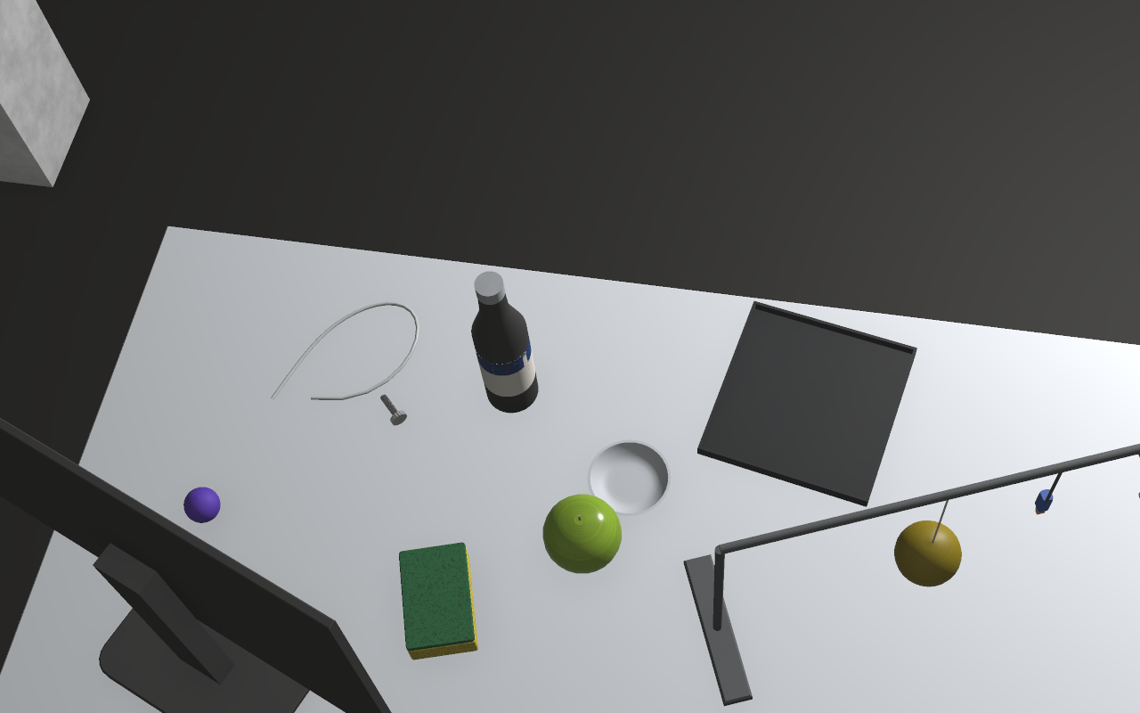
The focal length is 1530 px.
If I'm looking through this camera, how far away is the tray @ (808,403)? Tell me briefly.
The depth of the tray @ (808,403) is 5.7 ft.
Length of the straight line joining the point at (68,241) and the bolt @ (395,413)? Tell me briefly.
The 3D distance between the point at (68,241) and the bolt @ (395,413) comes to 5.1 ft.
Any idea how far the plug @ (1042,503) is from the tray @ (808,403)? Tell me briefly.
The distance from the plug @ (1042,503) to the tray @ (808,403) is 1.0 ft.
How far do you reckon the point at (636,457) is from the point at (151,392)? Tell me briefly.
Measured in 3D, the distance from the point at (636,457) to the point at (151,392) is 1.9 ft.
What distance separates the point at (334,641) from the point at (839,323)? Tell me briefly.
The point at (334,641) and the point at (839,323) are 2.7 ft apart.
